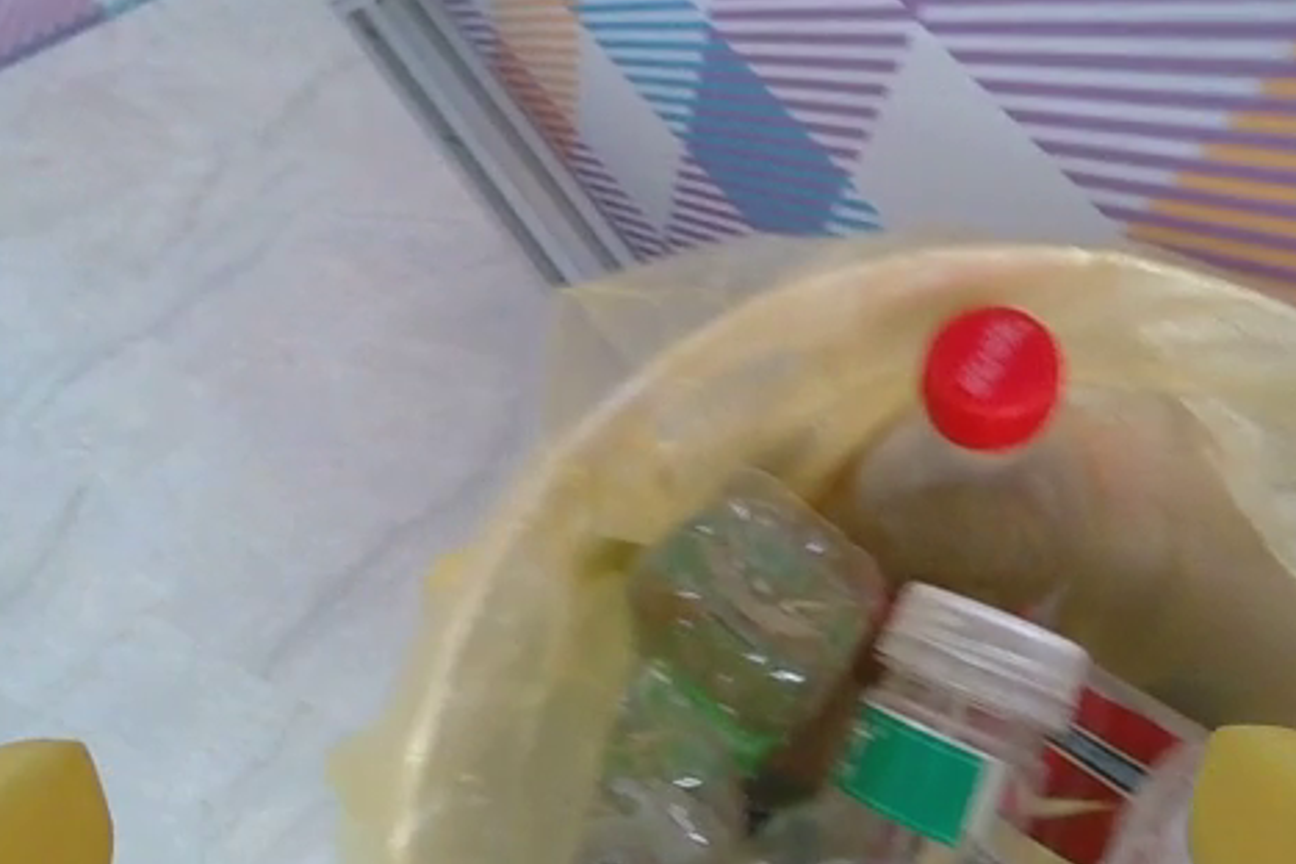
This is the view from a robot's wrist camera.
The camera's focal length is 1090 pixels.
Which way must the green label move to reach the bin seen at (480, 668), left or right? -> Left.
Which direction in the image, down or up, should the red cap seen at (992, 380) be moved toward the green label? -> Down.
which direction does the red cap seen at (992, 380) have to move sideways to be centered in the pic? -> Left.
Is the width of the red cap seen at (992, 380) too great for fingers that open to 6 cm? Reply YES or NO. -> NO.
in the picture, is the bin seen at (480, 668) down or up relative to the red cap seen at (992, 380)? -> Down.
